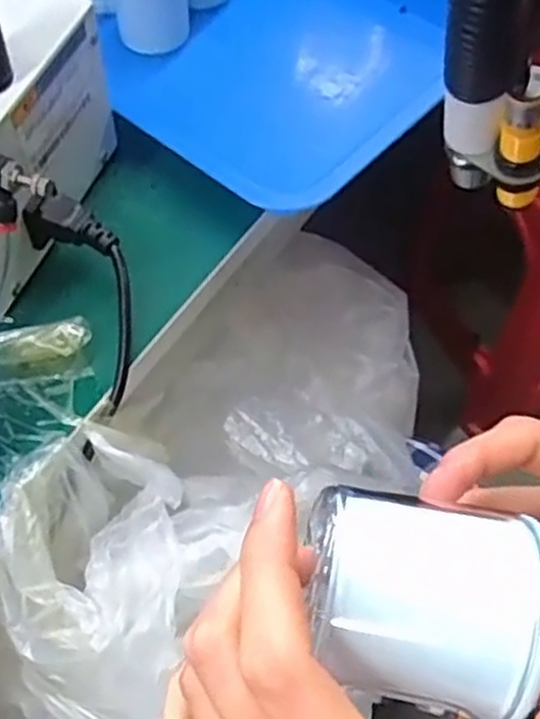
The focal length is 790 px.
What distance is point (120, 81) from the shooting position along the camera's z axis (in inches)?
23.84

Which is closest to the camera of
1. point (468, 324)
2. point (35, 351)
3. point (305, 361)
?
point (35, 351)

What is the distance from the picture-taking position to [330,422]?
23.43 inches

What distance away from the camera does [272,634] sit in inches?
6.28

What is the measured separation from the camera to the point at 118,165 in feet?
1.77

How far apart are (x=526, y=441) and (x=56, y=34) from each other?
0.34 m

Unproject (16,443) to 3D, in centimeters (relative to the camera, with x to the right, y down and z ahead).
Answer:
(-13.7, 4.6, 42.4)

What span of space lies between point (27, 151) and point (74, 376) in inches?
4.82

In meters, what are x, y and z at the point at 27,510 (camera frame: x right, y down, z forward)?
(-0.125, 0.078, 0.398)

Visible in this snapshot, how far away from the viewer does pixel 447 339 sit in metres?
1.18

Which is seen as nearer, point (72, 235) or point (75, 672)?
point (75, 672)

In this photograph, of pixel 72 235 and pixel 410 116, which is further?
pixel 410 116

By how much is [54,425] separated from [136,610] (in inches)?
4.34

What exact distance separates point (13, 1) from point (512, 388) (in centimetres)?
89.8

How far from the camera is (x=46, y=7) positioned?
449 millimetres

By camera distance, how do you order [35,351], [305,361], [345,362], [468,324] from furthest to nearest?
[468,324] → [345,362] → [305,361] → [35,351]

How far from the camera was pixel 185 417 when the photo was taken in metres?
0.58

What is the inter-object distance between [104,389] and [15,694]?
19.9 cm

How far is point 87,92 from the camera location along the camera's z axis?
0.48 meters

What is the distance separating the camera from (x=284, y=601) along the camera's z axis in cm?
16.4

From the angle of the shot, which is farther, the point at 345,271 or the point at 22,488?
the point at 345,271

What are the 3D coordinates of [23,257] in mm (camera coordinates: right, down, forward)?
(-146, -59, 476)

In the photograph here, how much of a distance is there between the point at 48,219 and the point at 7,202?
4.3 cm
